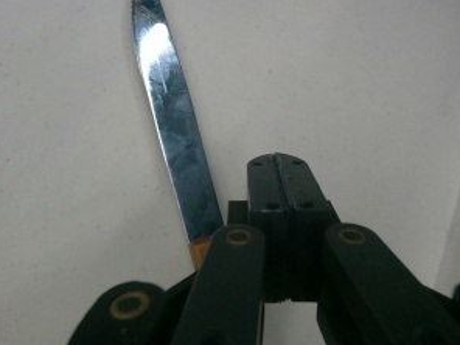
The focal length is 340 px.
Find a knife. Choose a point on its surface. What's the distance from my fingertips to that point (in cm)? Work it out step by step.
Where the fingertips would meet: at (276, 181), depth ≈ 11.4 cm
Knife: at (159, 61), depth ≈ 13.0 cm
Forward = object depth − fingertip depth = 13.0 − 11.4 = 1.6 cm
Right of the fingertips ≈ -4.4 cm
Down from the fingertips ≈ -4.5 cm
Total distance = √(forward² + right² + down²) = √(1.6² + (-4.4)² + (-4.5)²) = 6.5 cm
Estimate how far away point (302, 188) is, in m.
0.08
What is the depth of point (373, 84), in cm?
15.8
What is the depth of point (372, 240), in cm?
7.0
